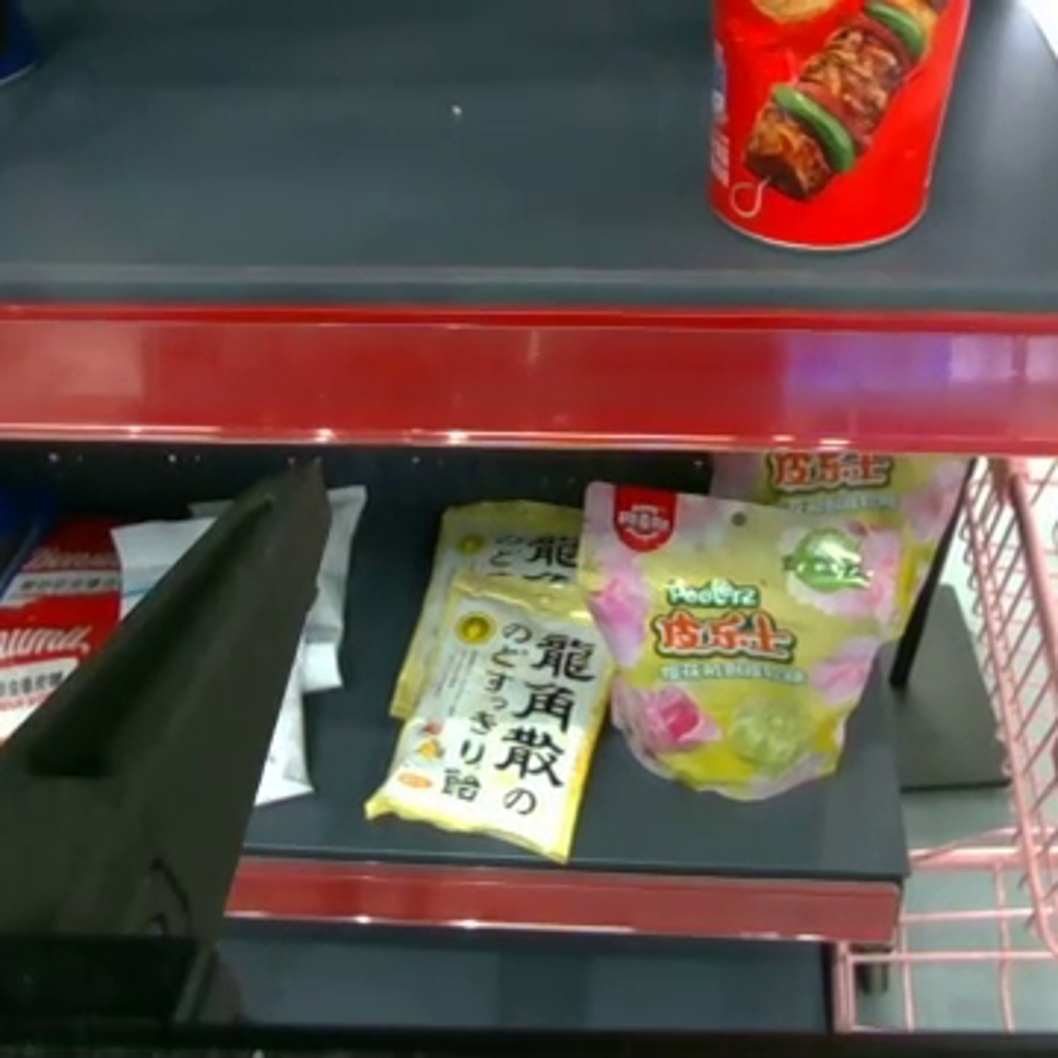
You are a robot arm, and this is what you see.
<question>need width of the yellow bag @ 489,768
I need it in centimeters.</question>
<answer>About 12.4 cm.</answer>
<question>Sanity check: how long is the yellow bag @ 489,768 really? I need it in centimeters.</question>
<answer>Best guess, 18.0 cm.</answer>
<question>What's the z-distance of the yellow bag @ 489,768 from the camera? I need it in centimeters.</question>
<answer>61.8 cm, roughly.</answer>
